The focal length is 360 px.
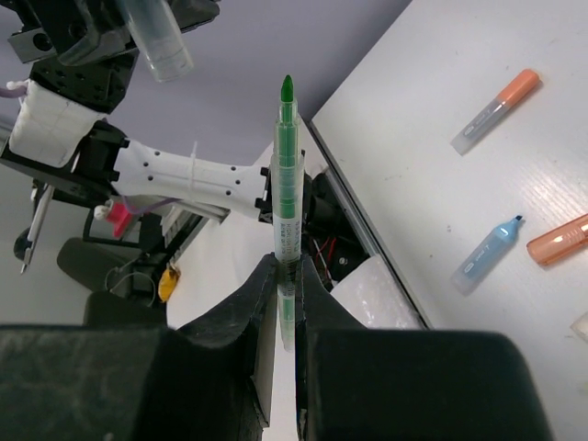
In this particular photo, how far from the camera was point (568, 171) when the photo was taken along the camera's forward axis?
36.9 cm

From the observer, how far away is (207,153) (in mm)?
775

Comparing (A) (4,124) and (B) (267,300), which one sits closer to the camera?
(B) (267,300)

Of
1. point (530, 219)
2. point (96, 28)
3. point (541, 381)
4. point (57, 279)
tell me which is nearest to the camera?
point (96, 28)

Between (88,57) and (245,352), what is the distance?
12.1cm

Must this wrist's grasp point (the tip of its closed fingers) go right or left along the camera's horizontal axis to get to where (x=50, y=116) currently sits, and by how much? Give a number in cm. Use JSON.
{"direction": "left", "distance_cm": 21.7}

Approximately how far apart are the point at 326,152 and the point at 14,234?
2442 millimetres

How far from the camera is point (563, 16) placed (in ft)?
1.385

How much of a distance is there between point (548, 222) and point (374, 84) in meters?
0.379

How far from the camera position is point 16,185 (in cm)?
202.6

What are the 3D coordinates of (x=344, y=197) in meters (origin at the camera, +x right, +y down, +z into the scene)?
(0.068, -0.032, 0.588)

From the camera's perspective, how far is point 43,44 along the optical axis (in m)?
0.133

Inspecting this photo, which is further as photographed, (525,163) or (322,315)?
(525,163)

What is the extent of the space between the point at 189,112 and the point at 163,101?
0.167ft

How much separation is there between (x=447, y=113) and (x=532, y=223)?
7.84 inches

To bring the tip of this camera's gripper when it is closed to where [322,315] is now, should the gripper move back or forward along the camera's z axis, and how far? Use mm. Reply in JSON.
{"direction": "back", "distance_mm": 65}

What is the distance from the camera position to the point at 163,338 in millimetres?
33

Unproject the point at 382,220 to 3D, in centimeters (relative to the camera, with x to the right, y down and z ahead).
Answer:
(11.8, 0.3, 52.8)

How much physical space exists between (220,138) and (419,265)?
49.3 centimetres

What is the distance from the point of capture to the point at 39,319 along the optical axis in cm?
225.8

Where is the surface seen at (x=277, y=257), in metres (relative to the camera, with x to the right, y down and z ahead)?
(-0.009, 0.015, 0.135)

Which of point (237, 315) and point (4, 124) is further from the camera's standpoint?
point (4, 124)

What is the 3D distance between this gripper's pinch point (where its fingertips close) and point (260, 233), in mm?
594

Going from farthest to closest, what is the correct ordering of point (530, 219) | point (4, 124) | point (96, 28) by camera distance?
point (4, 124) > point (530, 219) > point (96, 28)

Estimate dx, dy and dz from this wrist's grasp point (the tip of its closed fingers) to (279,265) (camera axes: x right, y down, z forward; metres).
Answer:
(-0.002, -0.002, -0.018)

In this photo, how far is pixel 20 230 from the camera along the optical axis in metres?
2.233

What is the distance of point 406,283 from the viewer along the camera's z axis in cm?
46.6
